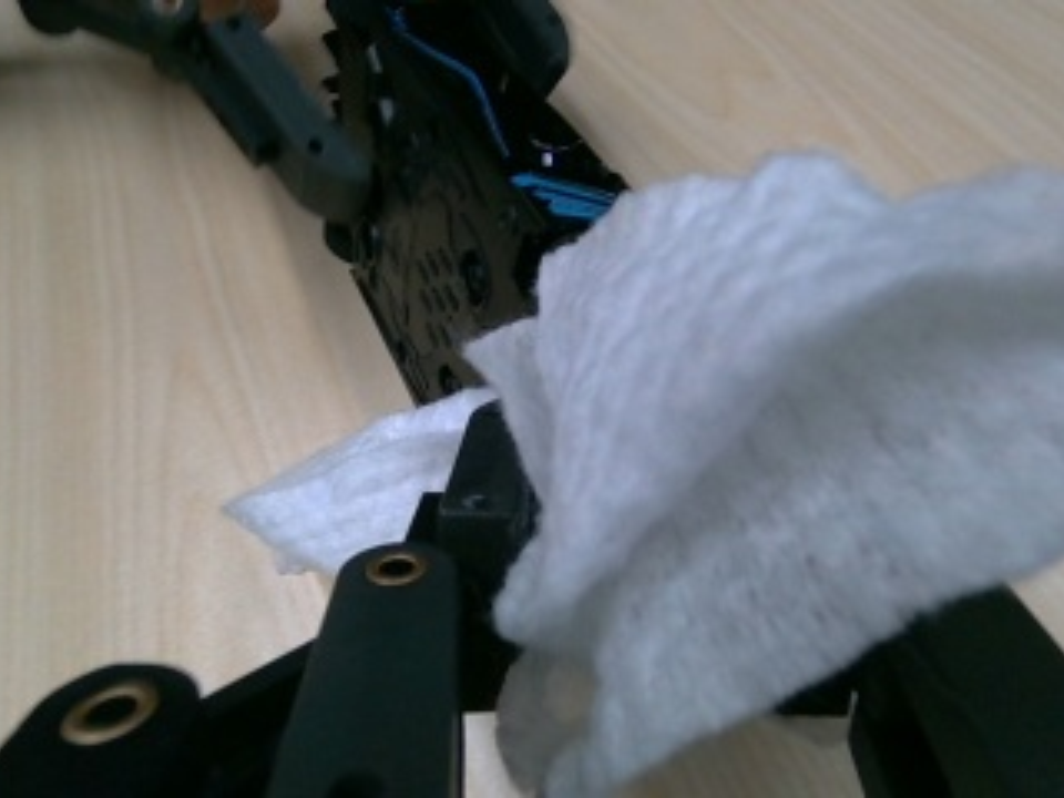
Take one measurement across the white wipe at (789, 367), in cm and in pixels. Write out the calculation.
True size ~ 4.6 cm
Opposite edges: (707, 178), (903, 626)
Size in pixels = sqrt((903 - 707)**2 + (626 - 178)**2) = 489 px
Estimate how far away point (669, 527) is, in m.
0.068
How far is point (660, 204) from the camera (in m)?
0.076
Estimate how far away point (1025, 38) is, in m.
0.220
